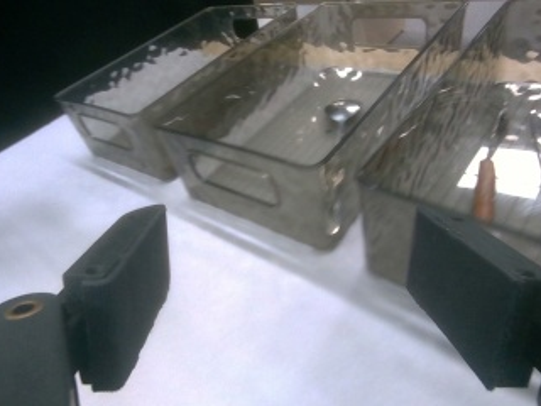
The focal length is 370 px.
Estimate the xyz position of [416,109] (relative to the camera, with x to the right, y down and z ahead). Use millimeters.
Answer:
(87, -56, 222)

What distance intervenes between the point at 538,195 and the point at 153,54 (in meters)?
0.439

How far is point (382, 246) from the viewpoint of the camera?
0.693 feet

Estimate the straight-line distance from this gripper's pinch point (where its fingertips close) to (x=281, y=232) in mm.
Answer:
159

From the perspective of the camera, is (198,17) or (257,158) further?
(198,17)

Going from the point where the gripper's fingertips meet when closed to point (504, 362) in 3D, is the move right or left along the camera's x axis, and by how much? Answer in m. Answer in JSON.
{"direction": "right", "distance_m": 0.040}

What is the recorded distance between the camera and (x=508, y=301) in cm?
6.8

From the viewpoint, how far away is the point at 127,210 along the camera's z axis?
1.112 feet

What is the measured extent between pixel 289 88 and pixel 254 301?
261 millimetres

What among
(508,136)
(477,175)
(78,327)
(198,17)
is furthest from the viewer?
(198,17)

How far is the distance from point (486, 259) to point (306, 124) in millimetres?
320

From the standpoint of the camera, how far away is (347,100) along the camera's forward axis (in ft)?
1.271

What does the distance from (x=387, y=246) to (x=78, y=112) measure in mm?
331

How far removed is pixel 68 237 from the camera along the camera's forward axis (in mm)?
328

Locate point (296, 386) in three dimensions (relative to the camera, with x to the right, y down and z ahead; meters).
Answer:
(0.014, 0.098, 0.196)

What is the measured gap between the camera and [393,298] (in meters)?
0.222

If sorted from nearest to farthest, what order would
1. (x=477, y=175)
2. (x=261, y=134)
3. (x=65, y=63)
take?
(x=477, y=175), (x=261, y=134), (x=65, y=63)

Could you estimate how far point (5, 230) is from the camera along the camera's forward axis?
13.96 inches

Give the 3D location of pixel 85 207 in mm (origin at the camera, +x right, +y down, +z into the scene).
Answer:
(-184, 4, 356)

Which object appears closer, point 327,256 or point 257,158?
point 257,158

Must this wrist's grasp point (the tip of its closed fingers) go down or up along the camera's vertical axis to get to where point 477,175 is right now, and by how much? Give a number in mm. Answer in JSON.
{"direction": "up", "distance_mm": 27}

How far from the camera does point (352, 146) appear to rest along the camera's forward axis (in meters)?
0.225

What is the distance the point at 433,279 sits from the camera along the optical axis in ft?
0.293

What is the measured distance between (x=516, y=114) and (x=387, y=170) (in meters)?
0.183

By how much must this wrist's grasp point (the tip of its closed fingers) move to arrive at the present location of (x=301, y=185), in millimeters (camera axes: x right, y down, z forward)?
(14, -17, 106)

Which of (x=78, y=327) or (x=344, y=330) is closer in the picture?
(x=78, y=327)

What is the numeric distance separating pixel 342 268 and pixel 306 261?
0.97 inches
